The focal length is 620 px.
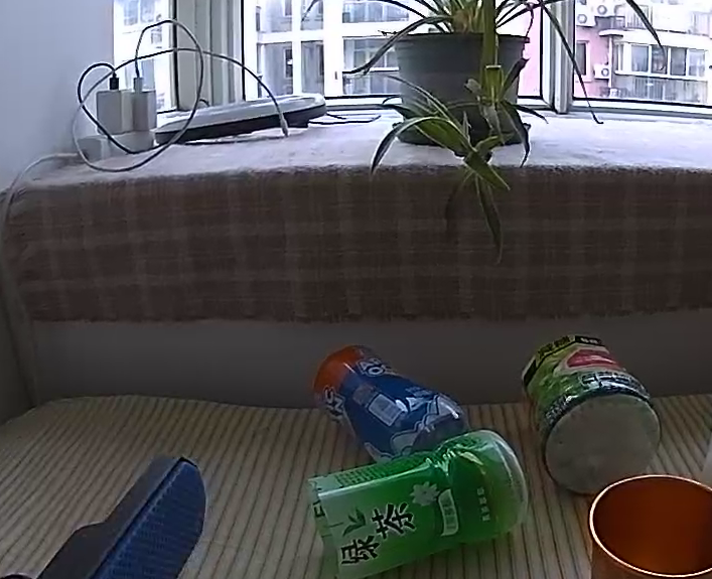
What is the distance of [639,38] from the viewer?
1170mm

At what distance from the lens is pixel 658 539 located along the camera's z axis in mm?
276

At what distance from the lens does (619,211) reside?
19.67 inches

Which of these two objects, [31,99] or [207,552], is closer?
[207,552]

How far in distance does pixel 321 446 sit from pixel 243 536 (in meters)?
0.116

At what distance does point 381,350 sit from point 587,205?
22.4 cm

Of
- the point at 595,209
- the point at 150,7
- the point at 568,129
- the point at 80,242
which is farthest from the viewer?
the point at 150,7

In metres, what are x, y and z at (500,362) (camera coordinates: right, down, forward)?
(0.131, 0.066, 0.555)

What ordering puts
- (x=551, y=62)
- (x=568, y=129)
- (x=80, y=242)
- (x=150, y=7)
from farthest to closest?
(x=551, y=62)
(x=150, y=7)
(x=568, y=129)
(x=80, y=242)

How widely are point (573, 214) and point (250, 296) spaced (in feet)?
0.960

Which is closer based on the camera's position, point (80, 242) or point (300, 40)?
point (80, 242)

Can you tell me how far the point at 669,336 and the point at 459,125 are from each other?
28.4 centimetres

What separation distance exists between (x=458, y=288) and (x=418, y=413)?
6.64 inches

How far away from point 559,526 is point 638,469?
7.1 cm

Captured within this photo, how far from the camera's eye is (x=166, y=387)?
598 millimetres

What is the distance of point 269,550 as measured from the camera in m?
0.371

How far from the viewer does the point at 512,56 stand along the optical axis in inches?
24.26

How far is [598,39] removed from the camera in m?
1.181

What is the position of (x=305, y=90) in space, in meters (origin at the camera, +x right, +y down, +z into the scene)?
(-0.113, -0.416, 1.261)

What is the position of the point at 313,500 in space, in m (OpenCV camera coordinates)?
(-0.025, 0.115, 0.326)

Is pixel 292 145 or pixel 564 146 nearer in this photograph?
pixel 564 146

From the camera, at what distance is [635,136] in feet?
2.219

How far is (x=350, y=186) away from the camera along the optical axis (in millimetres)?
516
